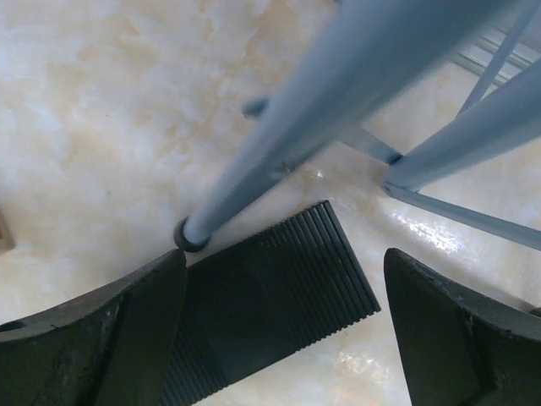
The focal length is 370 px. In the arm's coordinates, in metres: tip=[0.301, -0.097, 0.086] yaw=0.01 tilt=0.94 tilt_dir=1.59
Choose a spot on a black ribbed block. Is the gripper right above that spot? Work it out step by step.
Black ribbed block: pixel (278, 291)
Spot straight below the gripper: (288, 250)
Gap right in the picture ≈ -0.005 m
Gap up in the picture ≈ -0.021 m
Picture right, in the arm's axes = (cos(yaw), sin(yaw)) = (cos(0.01), sin(0.01)) = (1.000, 0.010)
Picture up, in the arm's axes = (-sin(yaw), cos(yaw)) = (-0.010, 1.000)
Move = gap right · picture right + gap up · picture up = -0.005 · (1.000, 0.010) + (-0.021) · (-0.010, 1.000) = (-0.005, -0.021) m
New position = tip + move = (0.301, -0.097) + (-0.005, -0.021) = (0.296, -0.118) m
Distance to move = √((-0.005)² + (-0.021)²) = 0.022 m
Lined up (within 0.02 m)? 0.022 ≥ 0.02, so no
